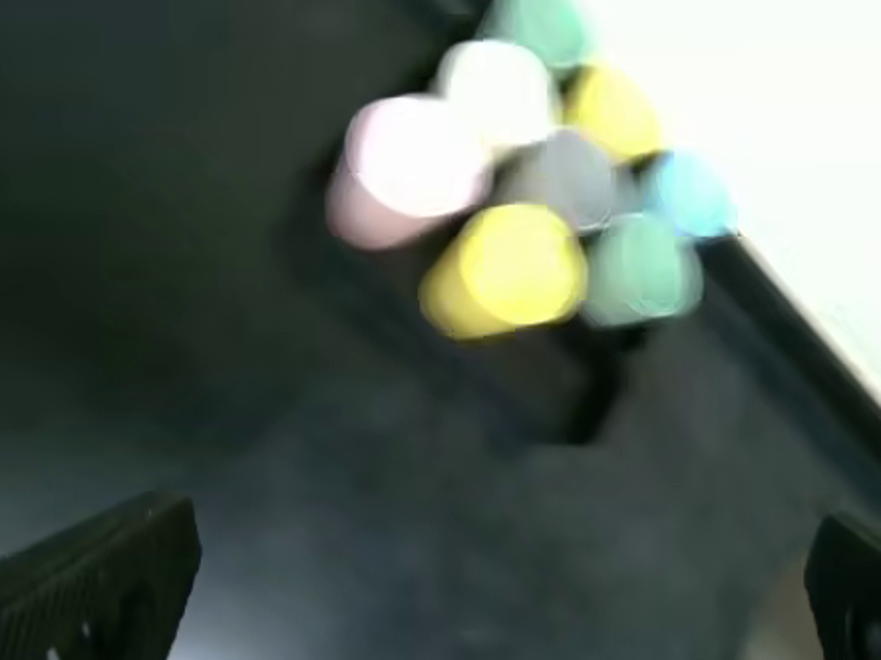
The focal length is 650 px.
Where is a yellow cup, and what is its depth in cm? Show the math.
Location: (504, 287)
Edge pixels: (486, 209), (513, 329)
Size in the image = sqrt((513 - 486)^2 + (329 - 209)^2) = 123 px
Physical size ≈ 7.5 cm
Depth = focal length * physical size / size in the image = 650 * 7.5 / 123 = 39.6 cm
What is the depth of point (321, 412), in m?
0.385
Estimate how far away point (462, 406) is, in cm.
43.5
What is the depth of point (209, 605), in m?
0.329
